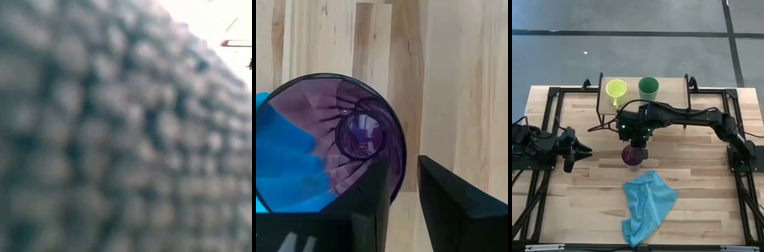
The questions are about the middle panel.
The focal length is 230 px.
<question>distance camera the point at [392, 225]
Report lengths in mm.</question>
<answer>It's about 285 mm away.</answer>
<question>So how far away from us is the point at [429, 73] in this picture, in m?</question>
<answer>It's roughly 0.277 m from the lens.</answer>
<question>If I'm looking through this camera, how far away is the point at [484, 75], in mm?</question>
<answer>About 275 mm from the camera.</answer>
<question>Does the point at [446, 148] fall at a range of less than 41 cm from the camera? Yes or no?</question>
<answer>Yes</answer>
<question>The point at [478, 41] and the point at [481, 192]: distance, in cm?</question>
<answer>About 25.5 cm.</answer>
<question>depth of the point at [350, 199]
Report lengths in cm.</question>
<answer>Roughly 6.4 cm from the viewpoint.</answer>
